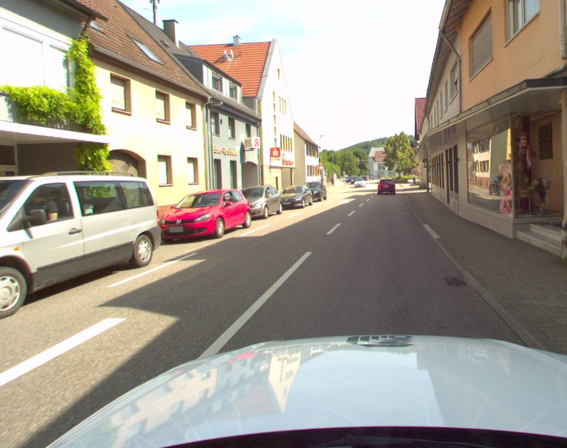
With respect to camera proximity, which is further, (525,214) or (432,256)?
(525,214)

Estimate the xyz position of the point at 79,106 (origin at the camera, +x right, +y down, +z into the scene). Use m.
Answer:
(-5.79, -3.48, 13.15)

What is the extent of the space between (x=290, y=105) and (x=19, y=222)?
121 ft

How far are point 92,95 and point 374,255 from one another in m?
10.6

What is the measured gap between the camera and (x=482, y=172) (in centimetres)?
1240

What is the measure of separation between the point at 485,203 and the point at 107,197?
990 cm

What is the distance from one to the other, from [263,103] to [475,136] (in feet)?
73.3

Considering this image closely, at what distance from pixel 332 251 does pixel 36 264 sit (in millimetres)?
4977

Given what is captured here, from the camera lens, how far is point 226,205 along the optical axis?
44.7ft

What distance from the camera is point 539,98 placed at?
6079 mm

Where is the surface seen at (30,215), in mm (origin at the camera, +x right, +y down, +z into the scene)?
(-3260, -166, 6305)

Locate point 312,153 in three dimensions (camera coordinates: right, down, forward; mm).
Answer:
(4219, -9593, 55047)

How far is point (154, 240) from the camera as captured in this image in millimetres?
9428

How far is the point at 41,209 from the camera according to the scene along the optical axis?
638 centimetres

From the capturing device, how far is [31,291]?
640cm

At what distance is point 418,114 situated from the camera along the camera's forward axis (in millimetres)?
46663

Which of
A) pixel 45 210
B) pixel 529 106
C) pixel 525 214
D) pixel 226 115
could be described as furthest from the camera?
pixel 226 115

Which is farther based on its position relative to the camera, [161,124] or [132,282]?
[161,124]

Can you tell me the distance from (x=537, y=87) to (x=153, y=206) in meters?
8.06

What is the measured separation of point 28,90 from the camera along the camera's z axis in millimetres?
11834

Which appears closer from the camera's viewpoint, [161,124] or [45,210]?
[45,210]

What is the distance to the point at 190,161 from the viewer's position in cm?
2114

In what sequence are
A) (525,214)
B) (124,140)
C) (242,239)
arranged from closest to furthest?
1. (525,214)
2. (242,239)
3. (124,140)
